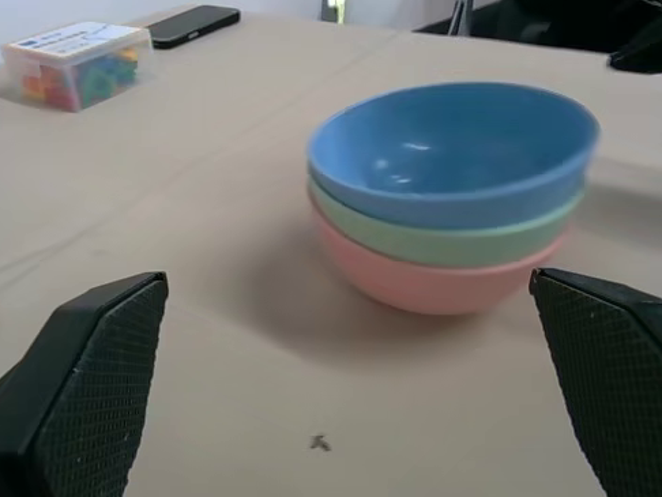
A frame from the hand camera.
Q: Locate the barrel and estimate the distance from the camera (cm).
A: Not in frame.
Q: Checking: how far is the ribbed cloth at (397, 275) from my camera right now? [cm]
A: No ribbed cloth in view.
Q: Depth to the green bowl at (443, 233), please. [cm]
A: 22.9 centimeters.
